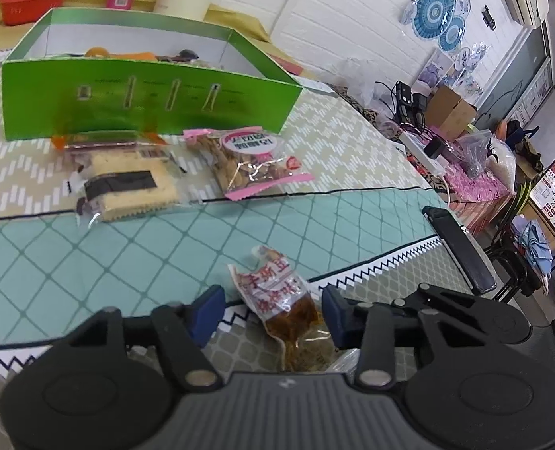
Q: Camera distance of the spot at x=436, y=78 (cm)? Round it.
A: 129 cm.
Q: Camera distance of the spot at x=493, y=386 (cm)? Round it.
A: 5 cm.
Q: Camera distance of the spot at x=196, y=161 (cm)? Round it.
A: 24 cm.
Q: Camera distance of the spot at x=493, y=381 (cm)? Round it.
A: 5 cm.
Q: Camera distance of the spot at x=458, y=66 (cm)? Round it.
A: 129 cm.
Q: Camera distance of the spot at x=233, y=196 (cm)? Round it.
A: 20 cm.
